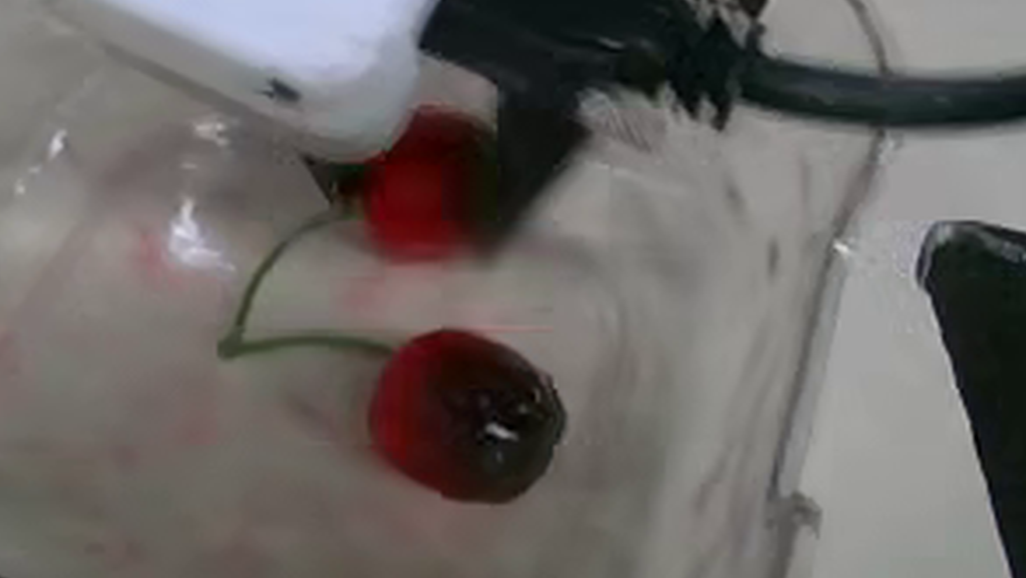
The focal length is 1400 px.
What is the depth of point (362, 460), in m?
0.243
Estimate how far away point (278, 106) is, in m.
0.133
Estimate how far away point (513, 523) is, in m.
0.236
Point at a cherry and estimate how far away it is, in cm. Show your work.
Position in the image: (463, 418)
Endpoints: (383, 370), (551, 463)
Size in pixels = √((551 - 383)² + (463 - 370)²) = 192 px
Real size ≈ 3.2 cm
Distance = focal length · real size / size in pixels = 1400 · 3.2 / 192 = 23.3 cm
